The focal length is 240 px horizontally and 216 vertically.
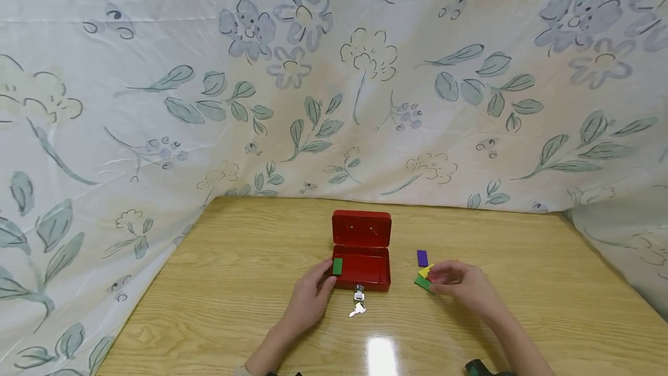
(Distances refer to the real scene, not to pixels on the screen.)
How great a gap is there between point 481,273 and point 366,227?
0.227 meters

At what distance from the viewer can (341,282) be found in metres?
0.530

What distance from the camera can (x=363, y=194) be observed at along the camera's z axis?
28.50 inches

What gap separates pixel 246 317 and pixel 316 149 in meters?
0.439

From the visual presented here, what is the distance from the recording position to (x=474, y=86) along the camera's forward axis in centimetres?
51.3

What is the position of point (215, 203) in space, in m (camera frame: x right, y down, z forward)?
(-0.361, 0.054, 0.758)

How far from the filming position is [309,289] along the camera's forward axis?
1.432 feet

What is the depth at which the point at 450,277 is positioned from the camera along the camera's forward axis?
49.6 centimetres

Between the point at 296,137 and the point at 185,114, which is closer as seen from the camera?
the point at 185,114

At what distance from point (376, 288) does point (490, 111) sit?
494mm

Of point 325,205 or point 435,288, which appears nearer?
point 435,288

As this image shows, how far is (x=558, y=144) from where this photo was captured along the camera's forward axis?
55.6 cm

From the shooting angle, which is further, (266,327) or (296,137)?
(296,137)

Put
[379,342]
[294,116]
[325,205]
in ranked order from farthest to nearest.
1. [325,205]
2. [294,116]
3. [379,342]

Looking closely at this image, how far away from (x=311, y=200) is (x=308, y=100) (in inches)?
12.65

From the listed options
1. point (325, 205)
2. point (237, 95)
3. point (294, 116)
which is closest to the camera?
point (237, 95)

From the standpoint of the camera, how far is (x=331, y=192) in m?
0.736

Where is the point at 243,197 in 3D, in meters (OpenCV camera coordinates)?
(-0.281, 0.032, 0.774)

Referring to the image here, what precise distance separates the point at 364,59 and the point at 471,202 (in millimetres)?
490

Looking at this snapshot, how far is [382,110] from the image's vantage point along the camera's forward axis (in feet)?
1.869

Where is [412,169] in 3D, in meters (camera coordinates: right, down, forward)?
(0.215, -0.054, 0.659)

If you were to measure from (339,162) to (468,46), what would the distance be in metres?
0.386

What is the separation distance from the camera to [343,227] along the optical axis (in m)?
0.553
